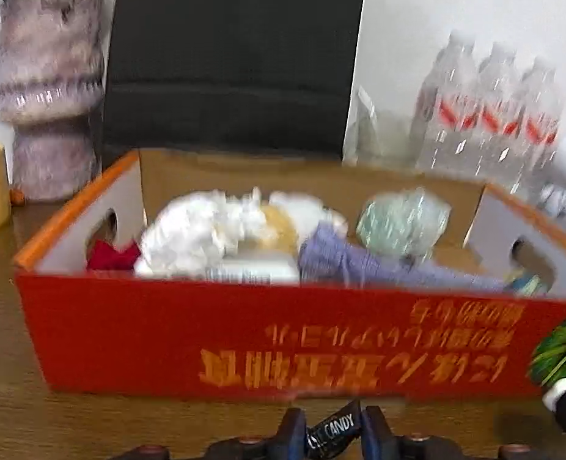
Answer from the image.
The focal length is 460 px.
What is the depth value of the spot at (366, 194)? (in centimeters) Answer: 40.7cm.
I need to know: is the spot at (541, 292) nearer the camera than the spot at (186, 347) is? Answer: No.
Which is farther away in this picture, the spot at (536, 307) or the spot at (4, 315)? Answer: The spot at (4, 315).
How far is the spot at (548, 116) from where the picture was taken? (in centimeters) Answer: 52.0cm.
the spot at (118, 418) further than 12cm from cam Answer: Yes.
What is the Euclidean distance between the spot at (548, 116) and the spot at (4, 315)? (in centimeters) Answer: 62.9cm.
